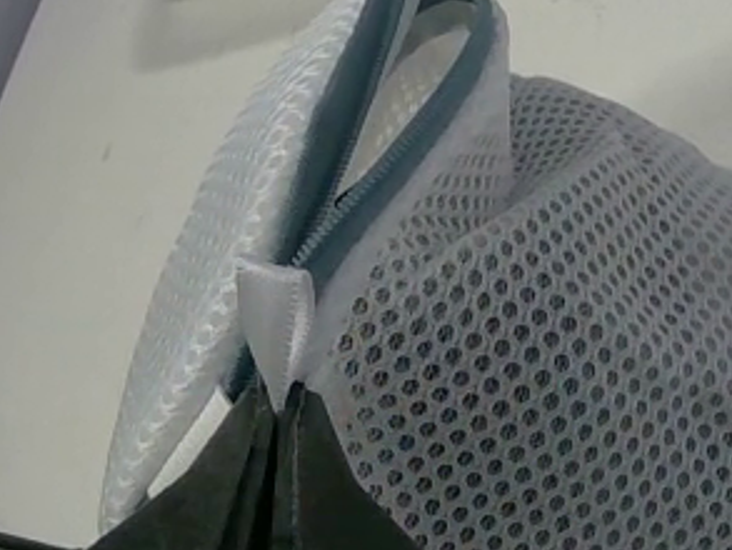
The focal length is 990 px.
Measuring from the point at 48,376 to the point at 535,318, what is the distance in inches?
17.34

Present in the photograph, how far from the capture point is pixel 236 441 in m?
0.117

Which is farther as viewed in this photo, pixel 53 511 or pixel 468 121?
pixel 53 511

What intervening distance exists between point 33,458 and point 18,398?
0.171 feet

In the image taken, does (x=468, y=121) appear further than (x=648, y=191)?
No

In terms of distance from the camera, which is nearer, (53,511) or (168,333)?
(168,333)

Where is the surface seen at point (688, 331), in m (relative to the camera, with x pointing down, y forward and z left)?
(0.010, 0.173, -0.056)

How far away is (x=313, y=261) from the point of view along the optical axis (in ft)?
0.462

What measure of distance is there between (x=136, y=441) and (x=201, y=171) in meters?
0.359

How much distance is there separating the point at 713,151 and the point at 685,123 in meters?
0.015

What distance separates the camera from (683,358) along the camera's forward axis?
17.0cm

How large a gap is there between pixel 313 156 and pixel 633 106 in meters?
0.204

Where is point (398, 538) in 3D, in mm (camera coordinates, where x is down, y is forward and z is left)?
(24, 89, -3)

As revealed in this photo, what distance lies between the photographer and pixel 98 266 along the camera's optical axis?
1.798 feet

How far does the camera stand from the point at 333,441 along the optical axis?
0.120 m

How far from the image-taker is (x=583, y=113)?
188mm

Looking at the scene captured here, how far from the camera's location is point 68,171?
62.5cm

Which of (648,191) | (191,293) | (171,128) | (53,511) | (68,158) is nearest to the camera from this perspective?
(191,293)

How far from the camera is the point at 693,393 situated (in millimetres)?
171

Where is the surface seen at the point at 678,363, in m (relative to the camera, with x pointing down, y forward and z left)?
(0.015, 0.169, -0.053)

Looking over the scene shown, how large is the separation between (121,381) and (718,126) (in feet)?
1.029

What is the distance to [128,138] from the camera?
22.66 inches

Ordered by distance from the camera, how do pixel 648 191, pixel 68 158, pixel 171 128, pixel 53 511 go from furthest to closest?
pixel 68 158 > pixel 171 128 > pixel 53 511 > pixel 648 191
